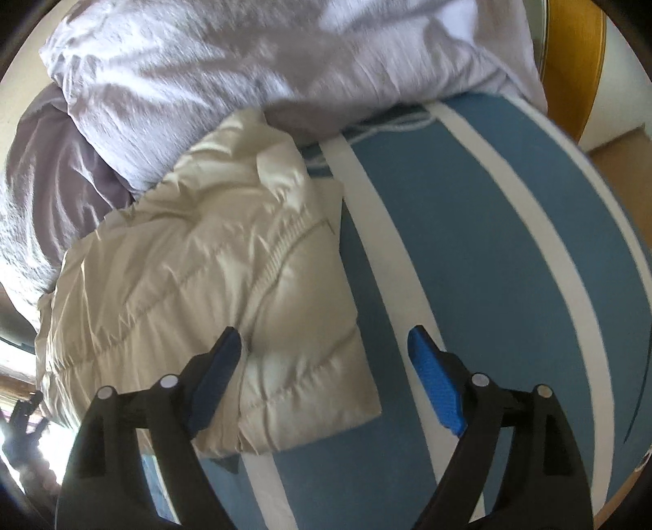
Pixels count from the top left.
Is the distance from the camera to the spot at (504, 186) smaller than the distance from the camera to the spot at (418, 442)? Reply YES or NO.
NO.
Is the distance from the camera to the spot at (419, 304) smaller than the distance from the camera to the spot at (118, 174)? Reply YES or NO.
YES.
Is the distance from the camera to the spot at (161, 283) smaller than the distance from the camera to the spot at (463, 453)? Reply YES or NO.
NO.
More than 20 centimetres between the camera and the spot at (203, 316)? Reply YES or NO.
NO.
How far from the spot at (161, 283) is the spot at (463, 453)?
About 17.8 centimetres.
